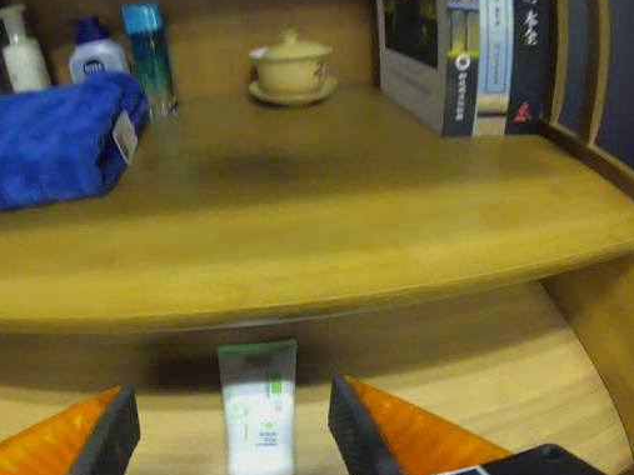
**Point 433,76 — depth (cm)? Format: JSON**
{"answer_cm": 33.0}

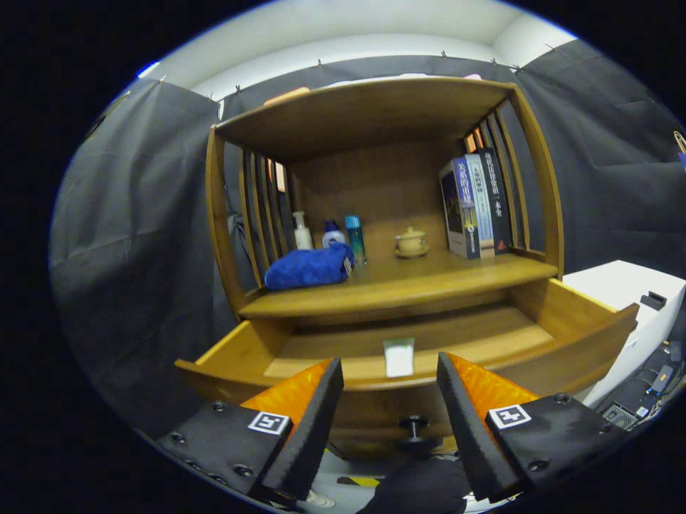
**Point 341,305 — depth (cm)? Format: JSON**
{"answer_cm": 34.5}

